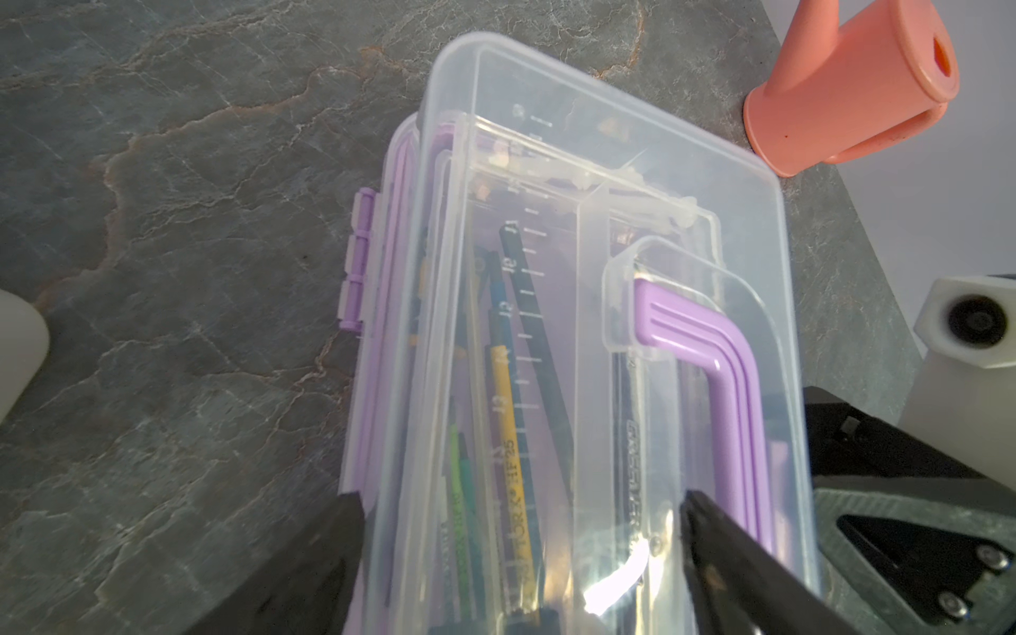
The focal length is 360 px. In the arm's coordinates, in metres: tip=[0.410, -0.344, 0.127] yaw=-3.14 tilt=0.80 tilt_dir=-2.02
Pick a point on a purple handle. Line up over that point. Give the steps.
Purple handle: pixel (679, 327)
Where the gripper would land: (429, 457)
Error right in the image ≈ 0.050 m
Error up in the image ≈ 0.049 m
Image right, in the arm's axes = (cos(yaw), sin(yaw)) = (cos(-3.14), sin(-3.14)) = (-1.000, -0.002)
Image up, in the arm's axes = (-sin(yaw), cos(yaw)) = (0.002, -1.000)
Move = error right × image right + error up × image up = 0.050 × (-1.000, -0.002) + 0.049 × (0.002, -1.000) = (-0.050, -0.049) m
New position = tip + move = (0.410, -0.344) + (-0.050, -0.049) = (0.360, -0.393) m
Length of the move = √((-0.050)² + (-0.049)²) = 0.070 m
Lined up already (within 0.02 m)? 0.070 ≥ 0.02, so no
